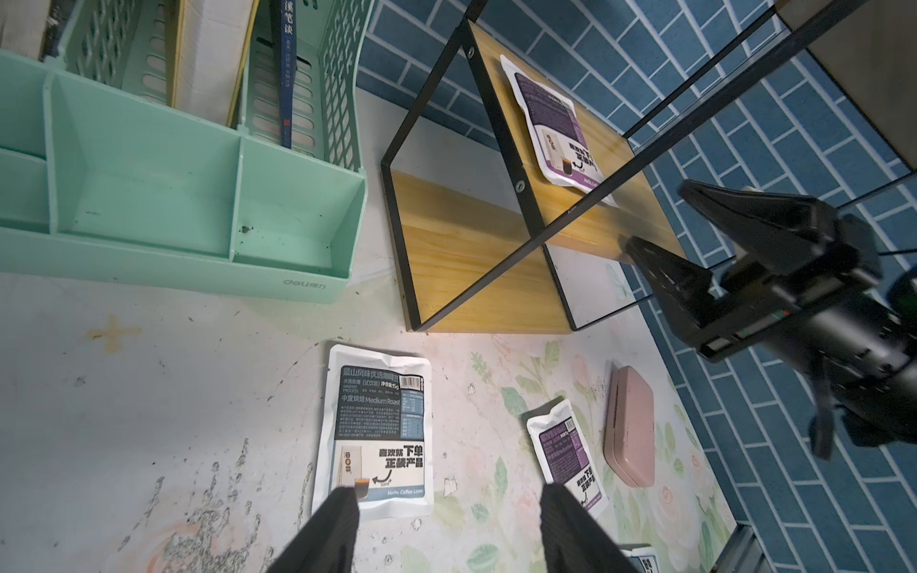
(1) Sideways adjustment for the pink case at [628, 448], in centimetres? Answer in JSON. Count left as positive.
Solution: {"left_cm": -23.5}
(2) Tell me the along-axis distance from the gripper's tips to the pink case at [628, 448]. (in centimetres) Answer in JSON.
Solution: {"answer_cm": 23.3}
